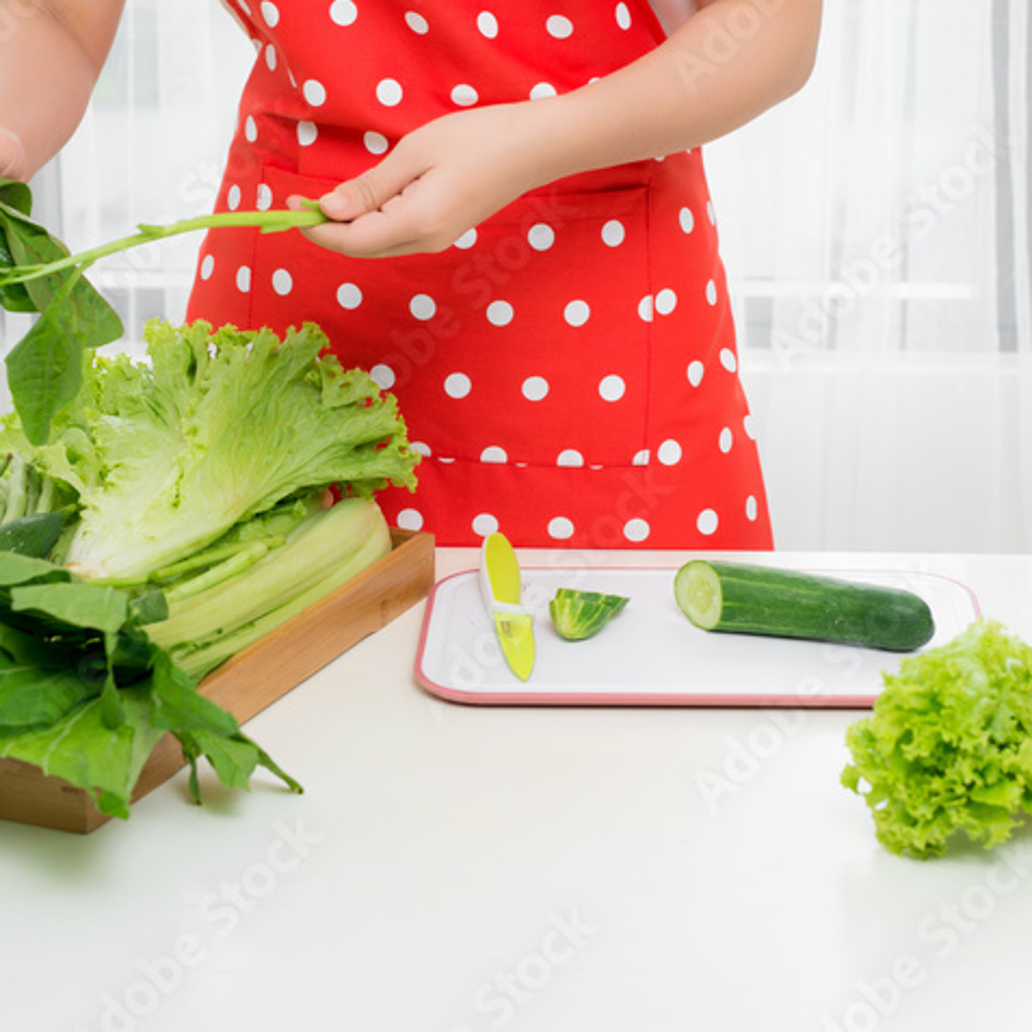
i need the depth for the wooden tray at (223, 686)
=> About 1.43 m.
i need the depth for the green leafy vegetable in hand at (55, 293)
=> About 1.42 m.
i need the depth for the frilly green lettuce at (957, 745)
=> About 1.29 m.
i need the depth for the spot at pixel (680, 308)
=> About 1.87 m.
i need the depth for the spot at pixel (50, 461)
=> About 1.50 m.
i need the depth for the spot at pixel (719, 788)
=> About 1.38 m.
